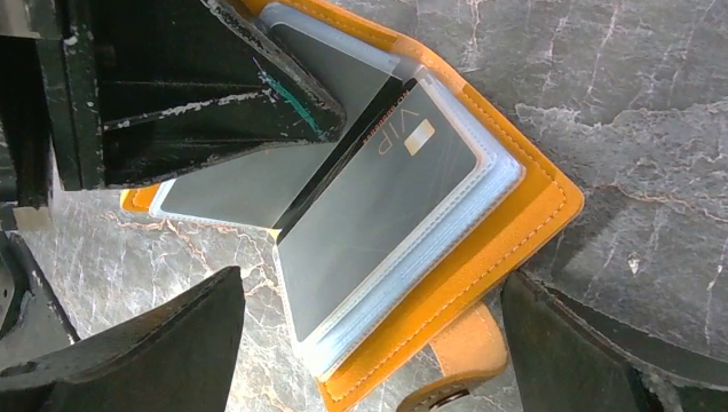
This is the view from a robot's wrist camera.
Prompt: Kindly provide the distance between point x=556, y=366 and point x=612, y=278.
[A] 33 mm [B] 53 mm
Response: [B]

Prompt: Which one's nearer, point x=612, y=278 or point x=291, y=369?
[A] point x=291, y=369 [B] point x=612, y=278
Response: [B]

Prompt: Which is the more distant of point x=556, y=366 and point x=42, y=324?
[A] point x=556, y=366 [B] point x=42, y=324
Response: [B]

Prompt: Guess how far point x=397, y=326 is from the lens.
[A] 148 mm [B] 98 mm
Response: [A]

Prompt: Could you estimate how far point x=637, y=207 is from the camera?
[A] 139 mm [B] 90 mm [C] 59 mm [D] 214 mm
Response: [A]

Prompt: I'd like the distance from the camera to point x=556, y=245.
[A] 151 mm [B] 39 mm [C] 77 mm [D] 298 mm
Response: [A]

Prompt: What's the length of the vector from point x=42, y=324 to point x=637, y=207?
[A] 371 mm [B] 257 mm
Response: [A]

